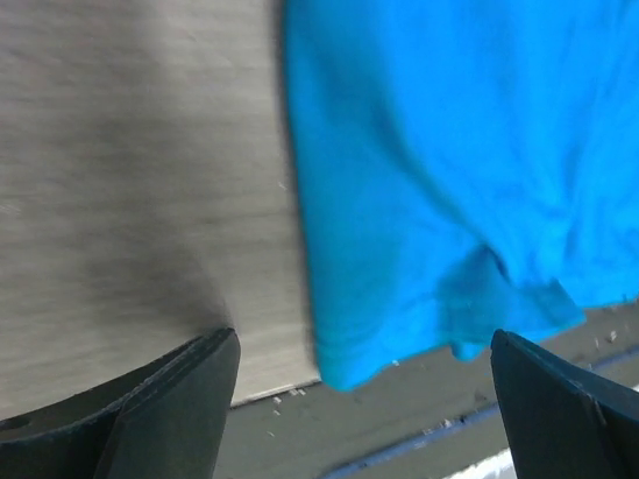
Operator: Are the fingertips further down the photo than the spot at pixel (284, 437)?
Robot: No.
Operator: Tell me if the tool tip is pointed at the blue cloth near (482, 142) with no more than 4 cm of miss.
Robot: No.
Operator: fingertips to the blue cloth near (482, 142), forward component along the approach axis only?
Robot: 2.4 in.
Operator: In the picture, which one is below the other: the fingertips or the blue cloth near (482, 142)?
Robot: The fingertips.
